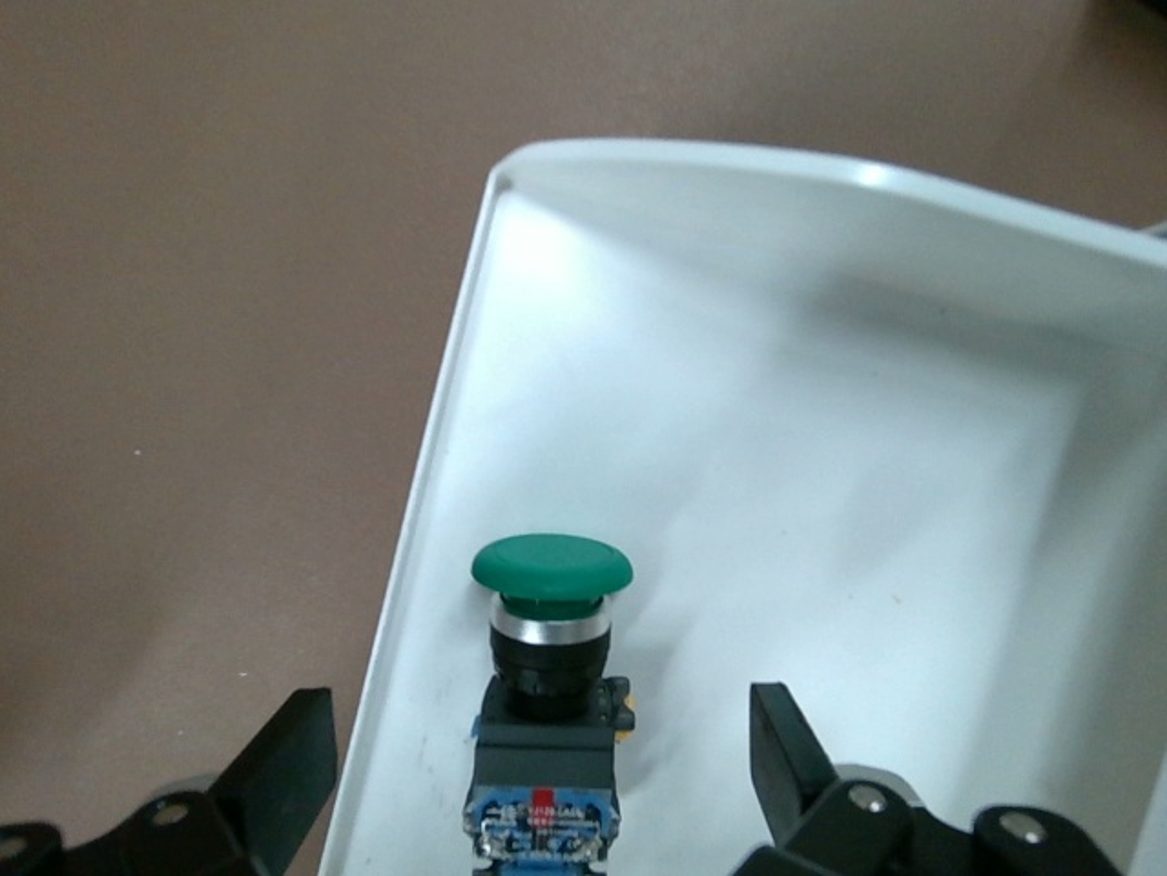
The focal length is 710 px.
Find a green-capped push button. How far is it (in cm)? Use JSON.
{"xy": [549, 575], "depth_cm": 15.7}
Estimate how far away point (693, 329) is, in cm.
19.4
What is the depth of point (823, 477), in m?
0.20
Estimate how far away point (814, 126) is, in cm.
26.3
